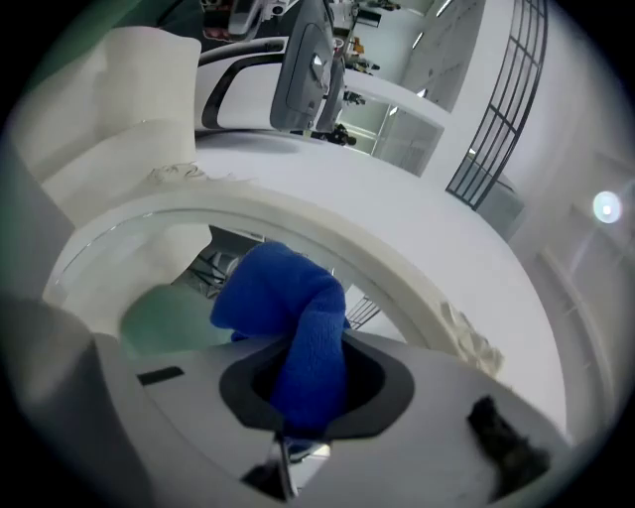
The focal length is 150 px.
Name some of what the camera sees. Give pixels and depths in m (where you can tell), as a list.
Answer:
- glass (149, 248)
- blue cloth (293, 318): 0.102 m

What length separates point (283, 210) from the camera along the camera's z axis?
209 millimetres

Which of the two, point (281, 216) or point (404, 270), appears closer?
point (404, 270)

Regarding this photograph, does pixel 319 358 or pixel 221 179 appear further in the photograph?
pixel 221 179

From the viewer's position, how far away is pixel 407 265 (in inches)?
7.11

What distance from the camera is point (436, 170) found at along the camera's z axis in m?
1.618

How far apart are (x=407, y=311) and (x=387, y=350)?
112 millimetres

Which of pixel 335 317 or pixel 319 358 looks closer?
pixel 319 358

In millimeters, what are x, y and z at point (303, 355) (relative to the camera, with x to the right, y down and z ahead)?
(-9, 54, 71)

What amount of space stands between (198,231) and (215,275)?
3.002 feet

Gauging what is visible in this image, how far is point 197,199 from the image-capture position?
201 mm

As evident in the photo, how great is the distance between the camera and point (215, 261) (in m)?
1.210

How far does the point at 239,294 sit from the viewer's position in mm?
103

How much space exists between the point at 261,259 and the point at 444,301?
0.206 metres

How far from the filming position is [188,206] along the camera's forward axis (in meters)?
0.202

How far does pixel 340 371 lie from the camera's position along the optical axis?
68mm

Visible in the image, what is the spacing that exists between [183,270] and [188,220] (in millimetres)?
545

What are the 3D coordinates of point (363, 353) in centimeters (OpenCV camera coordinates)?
(2.3, 5.2, 6.9)
